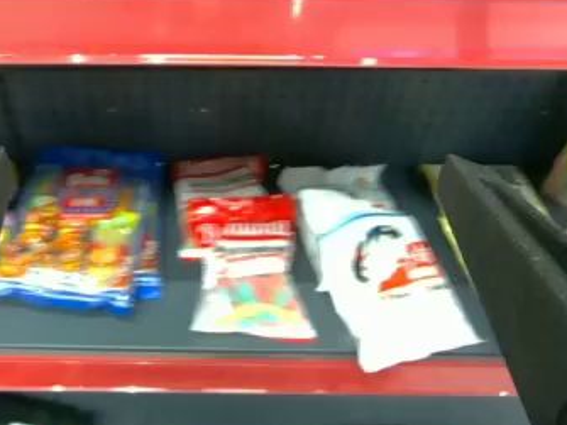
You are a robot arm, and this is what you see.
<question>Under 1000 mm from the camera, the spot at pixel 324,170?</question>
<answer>Yep.</answer>
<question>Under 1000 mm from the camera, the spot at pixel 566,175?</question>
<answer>Yep.</answer>
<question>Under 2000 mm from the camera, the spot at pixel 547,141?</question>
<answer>Yep.</answer>
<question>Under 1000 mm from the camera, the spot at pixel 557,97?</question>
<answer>Yep.</answer>
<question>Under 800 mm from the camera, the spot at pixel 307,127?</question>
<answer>Yep.</answer>
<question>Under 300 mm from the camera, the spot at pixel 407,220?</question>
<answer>Nope.</answer>
